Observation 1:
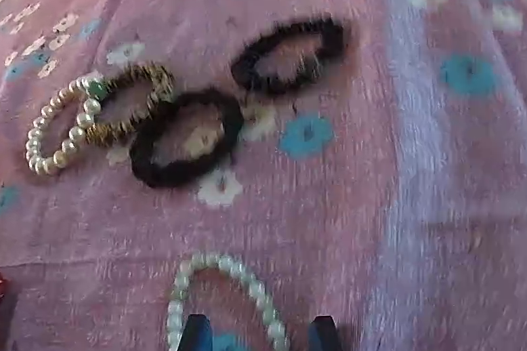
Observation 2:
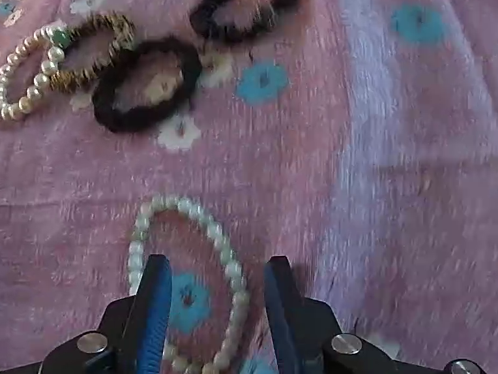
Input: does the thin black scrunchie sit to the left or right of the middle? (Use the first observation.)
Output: left
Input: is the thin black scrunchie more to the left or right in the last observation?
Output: left
